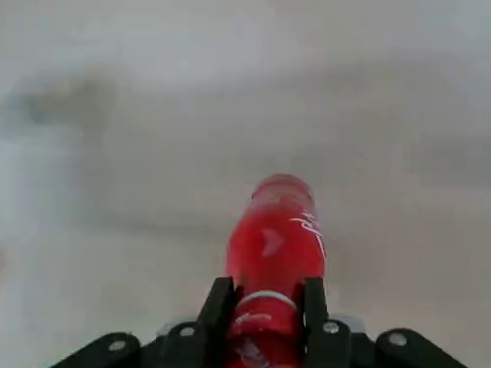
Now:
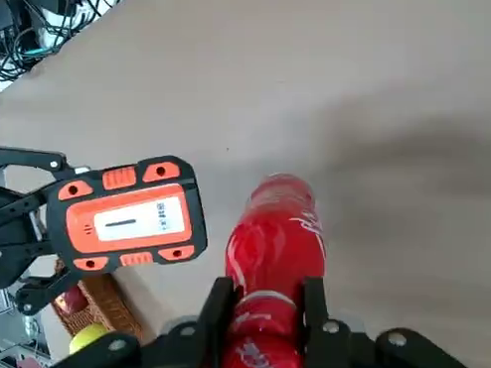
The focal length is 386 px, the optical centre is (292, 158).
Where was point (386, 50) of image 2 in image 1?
[172, 34]
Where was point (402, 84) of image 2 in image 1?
[183, 66]
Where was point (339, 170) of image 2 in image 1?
[138, 128]
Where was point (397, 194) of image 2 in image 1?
[180, 152]
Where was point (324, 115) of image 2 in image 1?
[126, 81]
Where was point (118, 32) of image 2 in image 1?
out of view
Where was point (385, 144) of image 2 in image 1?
[171, 112]
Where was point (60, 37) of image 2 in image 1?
out of view
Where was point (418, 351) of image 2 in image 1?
on the gripper
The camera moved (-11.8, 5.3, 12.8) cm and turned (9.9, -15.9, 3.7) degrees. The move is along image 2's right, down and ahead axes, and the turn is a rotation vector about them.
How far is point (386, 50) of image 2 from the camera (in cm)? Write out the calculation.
In image 1: (172, 34)
Lens distortion: small
With the camera's turn undone = (172, 34) rotated by (-9.9, 15.9, -3.7) degrees = (280, 113)
Disparity in x = 280 - 386 = -106 px
Pixels from centre = 280 - 292 = -12 px
Depth = (focal length × move right - pixels from centre × move ahead) / disparity = (386 × (-11.8) - (-12) × 12.8) / (-106) = (-4554.8 - (-153.6)) / (-106) = -4401.2 / (-106) = 41.5 cm
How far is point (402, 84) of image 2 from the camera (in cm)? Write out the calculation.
In image 1: (183, 66)
Lens distortion: small
With the camera's turn undone = (183, 66) rotated by (-9.9, 15.9, -3.7) degrees = (291, 140)
Disparity in x = 291 - 402 = -111 px
Pixels from centre = 291 - 292 = -1 px
Depth = (focal length × move right - pixels from centre × move ahead) / disparity = (386 × (-11.8) - (-1) × 12.8) / (-111) = (-4554.8 - (-12.8)) / (-111) = -4542 / (-111) = 40.9 cm
